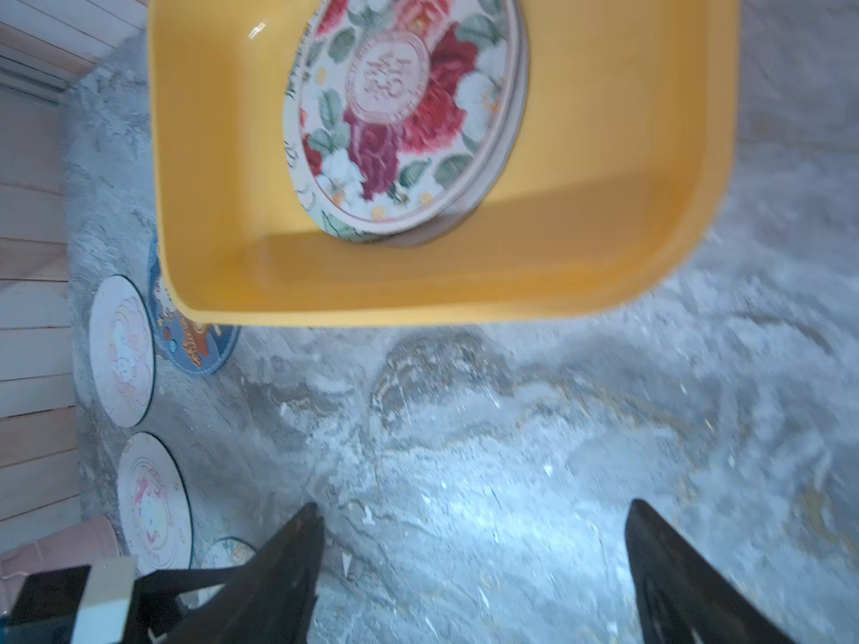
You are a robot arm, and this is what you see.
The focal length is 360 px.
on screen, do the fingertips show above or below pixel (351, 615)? above
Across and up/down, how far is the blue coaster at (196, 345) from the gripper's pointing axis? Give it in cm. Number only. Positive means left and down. [+31.0, +11.0]
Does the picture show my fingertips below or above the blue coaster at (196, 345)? below
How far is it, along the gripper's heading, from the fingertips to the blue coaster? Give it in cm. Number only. 27.0
